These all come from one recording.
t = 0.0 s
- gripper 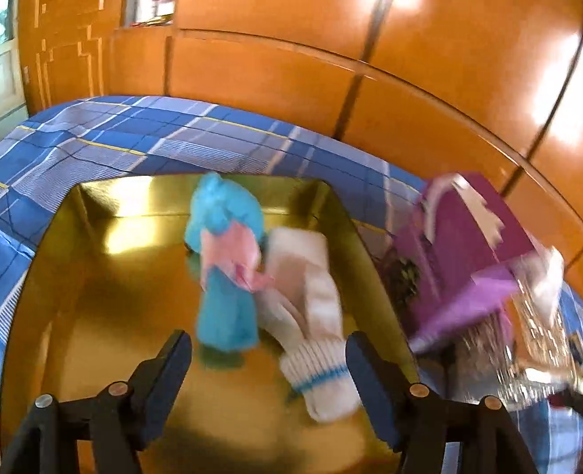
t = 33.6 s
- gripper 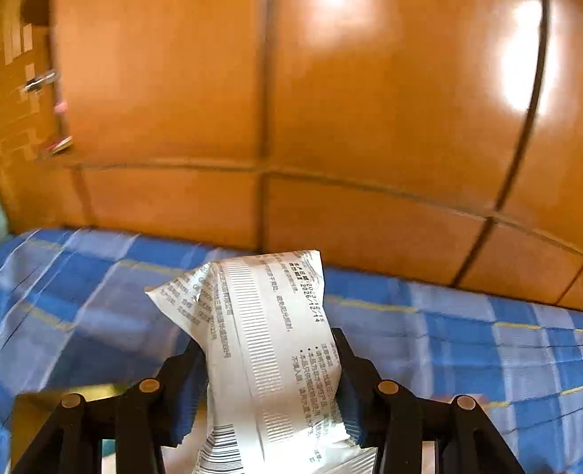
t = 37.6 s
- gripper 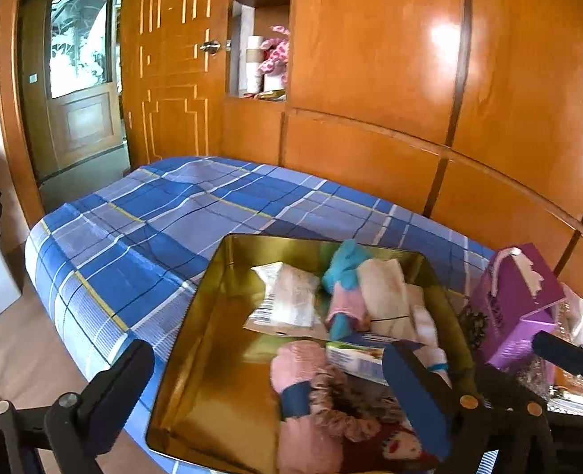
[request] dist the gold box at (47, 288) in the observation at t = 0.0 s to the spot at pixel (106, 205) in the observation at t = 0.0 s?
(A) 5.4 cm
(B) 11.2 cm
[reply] B
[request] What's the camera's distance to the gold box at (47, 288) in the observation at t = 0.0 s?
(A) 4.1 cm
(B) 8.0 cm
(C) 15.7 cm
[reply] C
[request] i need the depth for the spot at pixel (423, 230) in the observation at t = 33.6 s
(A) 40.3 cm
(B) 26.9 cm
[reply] A
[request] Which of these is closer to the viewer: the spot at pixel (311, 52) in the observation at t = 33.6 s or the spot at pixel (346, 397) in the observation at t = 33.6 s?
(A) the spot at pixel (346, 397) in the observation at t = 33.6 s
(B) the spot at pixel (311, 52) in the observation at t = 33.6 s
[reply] A
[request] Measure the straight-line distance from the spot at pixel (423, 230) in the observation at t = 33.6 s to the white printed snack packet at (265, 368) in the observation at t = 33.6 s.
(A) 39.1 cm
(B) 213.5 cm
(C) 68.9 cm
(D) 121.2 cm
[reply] A
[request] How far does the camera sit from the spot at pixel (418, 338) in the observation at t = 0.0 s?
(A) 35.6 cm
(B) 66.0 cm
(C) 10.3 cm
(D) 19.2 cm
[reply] D
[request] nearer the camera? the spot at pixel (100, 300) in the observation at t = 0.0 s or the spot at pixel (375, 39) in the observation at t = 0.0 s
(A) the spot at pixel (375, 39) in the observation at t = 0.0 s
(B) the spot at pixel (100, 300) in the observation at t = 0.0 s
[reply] B
